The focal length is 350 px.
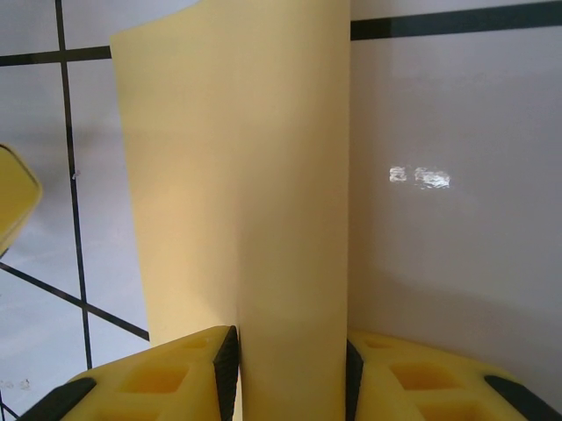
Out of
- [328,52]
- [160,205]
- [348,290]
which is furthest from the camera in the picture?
[160,205]

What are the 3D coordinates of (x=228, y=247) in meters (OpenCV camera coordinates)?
(-0.015, 0.009, 0.098)

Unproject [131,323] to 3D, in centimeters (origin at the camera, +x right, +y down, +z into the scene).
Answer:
(-5.8, 4.2, 13.4)

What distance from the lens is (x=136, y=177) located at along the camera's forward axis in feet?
0.38

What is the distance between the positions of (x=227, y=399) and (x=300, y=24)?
0.08 meters

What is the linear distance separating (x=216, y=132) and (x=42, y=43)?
9.0cm

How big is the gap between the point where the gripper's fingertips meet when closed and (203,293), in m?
0.03

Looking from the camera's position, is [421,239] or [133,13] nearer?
[421,239]

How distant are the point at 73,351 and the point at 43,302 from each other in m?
0.03

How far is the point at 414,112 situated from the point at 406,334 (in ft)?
0.16

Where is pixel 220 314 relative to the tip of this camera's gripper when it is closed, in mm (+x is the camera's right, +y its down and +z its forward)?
(-20, -4, 12)

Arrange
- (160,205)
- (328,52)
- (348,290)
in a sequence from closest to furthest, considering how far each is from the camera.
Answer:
(328,52)
(348,290)
(160,205)

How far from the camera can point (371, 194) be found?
0.08 meters

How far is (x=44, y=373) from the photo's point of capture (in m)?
0.18

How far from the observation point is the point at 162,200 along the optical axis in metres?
0.11

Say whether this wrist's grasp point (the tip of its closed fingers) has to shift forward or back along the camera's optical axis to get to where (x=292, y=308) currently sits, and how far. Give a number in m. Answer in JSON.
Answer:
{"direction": "back", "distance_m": 0.022}

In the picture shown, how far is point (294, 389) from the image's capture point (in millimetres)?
74

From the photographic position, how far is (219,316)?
0.10 metres

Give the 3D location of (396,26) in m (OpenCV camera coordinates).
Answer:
(0.024, -0.038, 0.070)

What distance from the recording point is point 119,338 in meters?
0.14

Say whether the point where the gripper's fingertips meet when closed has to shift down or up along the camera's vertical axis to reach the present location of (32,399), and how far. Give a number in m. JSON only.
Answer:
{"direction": "down", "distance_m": 0.071}

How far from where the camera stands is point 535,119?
2.43 inches

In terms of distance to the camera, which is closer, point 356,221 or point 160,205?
point 356,221

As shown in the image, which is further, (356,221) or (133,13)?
(133,13)

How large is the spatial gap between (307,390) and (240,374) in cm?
2.4

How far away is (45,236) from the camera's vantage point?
0.15m

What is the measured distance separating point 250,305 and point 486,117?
0.06 meters
